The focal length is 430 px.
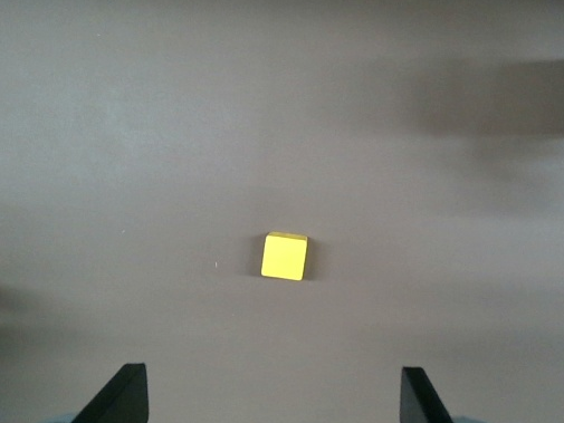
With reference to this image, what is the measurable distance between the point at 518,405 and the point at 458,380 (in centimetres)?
8.9

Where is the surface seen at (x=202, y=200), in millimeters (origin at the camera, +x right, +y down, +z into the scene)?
(-103, -14, 575)

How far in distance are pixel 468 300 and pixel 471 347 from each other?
64 mm

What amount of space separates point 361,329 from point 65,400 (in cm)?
41.9

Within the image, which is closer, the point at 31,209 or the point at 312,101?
the point at 312,101

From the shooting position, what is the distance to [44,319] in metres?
0.601

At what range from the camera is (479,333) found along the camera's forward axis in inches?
21.80

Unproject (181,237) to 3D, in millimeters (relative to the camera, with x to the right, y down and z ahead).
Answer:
(-132, 34, 579)

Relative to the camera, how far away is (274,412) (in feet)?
1.910

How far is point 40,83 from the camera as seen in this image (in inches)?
22.96

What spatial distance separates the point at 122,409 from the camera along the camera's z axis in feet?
0.429

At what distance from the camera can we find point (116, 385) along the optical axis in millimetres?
134

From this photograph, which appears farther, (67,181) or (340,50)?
(67,181)

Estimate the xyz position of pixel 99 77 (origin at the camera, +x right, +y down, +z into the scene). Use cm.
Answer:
(-23.6, -17.4, 57.7)

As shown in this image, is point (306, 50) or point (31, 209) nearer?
point (306, 50)

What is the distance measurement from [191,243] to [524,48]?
1.629 feet

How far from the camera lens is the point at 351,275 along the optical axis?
0.564 meters

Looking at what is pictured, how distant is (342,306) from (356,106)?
261 mm

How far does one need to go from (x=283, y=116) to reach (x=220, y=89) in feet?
0.288

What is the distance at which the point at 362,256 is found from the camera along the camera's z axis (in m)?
0.562

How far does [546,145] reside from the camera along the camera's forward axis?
535mm
